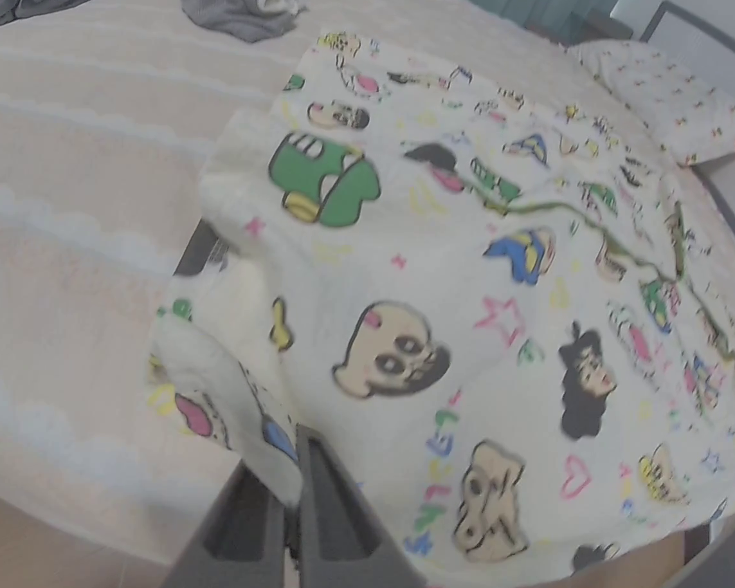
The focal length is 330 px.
Which one's nearer, the surface at column 227, row 464 or the surface at column 489, row 392?
surface at column 227, row 464
Which is closest to the camera between the surface at column 91, row 128 and the surface at column 63, row 392?
surface at column 63, row 392
The surface at column 58, row 4 and the surface at column 234, row 202: which of them is farther from the lens?
surface at column 58, row 4
What distance is there between the surface at column 234, row 202 and the surface at column 489, row 392? (Unit: mm) Just the number.
127
Guess how far the surface at column 345, row 375 is from the lens. (Unit: mm) Just the number.
114
In the actual world, the surface at column 58, row 4 is how far from the surface at column 345, row 375? (Unit: mm) Just the number.
516
